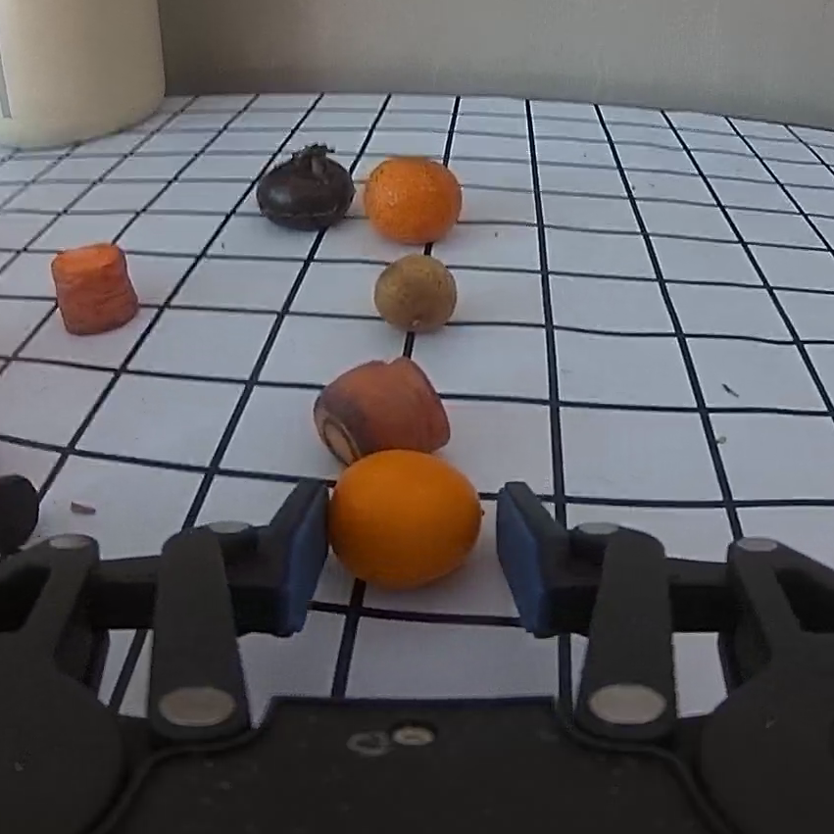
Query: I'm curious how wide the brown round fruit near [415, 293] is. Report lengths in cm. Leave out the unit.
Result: 2.8
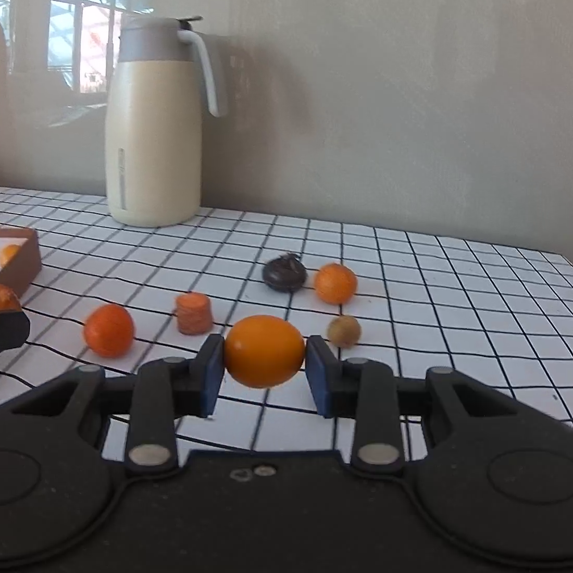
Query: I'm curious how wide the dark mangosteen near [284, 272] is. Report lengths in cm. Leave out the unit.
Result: 4.1
